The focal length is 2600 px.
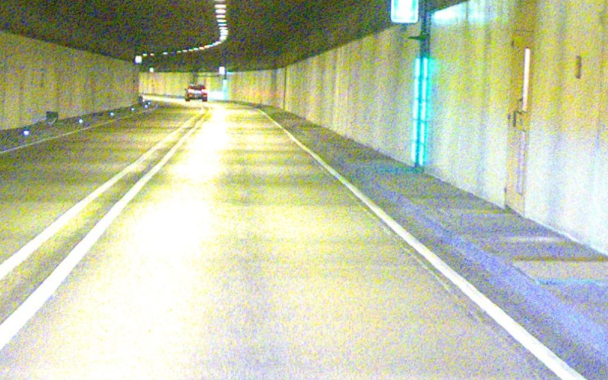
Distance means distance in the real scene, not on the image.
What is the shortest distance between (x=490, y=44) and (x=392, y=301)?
17.8m

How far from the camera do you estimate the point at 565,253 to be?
22.1m

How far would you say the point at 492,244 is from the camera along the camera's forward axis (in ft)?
78.3

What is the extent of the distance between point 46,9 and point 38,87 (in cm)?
386

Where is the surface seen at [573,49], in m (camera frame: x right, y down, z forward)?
(2.76, -1.43, 26.62)

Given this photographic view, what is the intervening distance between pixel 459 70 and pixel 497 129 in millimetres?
6844

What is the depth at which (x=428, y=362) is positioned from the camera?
14577mm

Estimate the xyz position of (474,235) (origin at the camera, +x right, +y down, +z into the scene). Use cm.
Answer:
(166, 45, 2548)

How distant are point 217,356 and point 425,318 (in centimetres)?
292

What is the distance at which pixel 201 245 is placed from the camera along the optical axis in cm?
2441

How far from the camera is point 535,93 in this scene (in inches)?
1180

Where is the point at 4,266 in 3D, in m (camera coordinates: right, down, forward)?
(-2.49, 0.63, 21.68)

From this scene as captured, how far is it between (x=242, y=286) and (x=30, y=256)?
368cm

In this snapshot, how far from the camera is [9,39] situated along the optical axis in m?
66.3

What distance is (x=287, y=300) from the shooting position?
730 inches

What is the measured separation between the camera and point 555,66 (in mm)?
28069

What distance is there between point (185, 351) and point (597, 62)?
10369 millimetres

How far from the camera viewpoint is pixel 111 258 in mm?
22835
